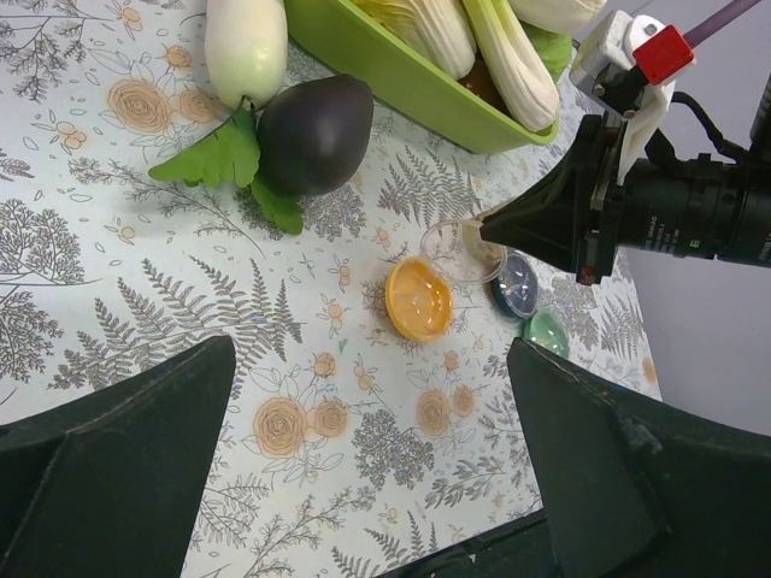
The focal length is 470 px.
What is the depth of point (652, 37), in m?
0.214
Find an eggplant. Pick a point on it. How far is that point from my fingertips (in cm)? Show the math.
Where the fingertips would meet: at (371, 350), depth ≈ 14.9 cm
Eggplant: at (315, 129), depth ≈ 31.8 cm
Ahead = object depth - fingertip depth = 31.8 - 14.9 = 16.9 cm
Right of the fingertips ≈ -4.0 cm
Down from the fingertips ≈ -12.8 cm
Straight-line distance = √(ahead² + right² + down²) = √(16.9² + (-4.0)² + (-12.8)²) = 21.6 cm
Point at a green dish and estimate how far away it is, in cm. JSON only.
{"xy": [330, 29], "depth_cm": 38.3}
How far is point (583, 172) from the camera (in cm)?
27.1
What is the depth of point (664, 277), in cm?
75.1
